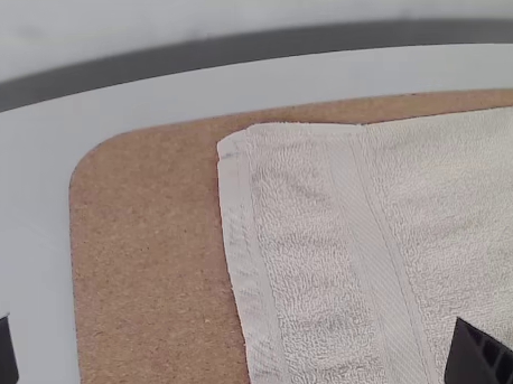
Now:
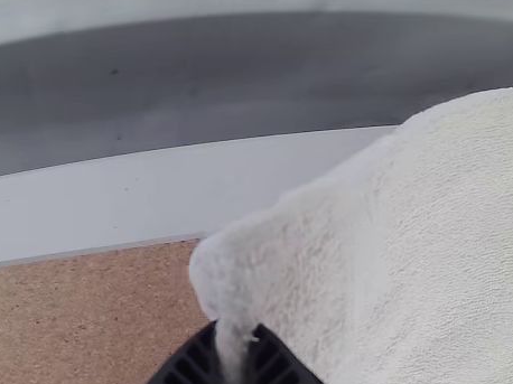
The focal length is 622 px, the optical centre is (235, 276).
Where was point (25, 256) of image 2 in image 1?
[222, 111]
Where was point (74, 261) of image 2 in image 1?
[261, 111]
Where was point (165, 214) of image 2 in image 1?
[323, 85]
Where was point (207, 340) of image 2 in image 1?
on the gripper
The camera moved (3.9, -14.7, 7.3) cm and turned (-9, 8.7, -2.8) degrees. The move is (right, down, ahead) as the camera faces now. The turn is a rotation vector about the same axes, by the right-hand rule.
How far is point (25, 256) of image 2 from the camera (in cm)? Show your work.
In image 1: (222, 111)
Lens distortion: too large to triangulate
Depth by eye ≈ 26.4 cm
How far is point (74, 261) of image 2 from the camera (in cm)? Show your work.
In image 1: (261, 111)
Lens distortion: too large to triangulate
Depth by eye ≈ 26.4 cm
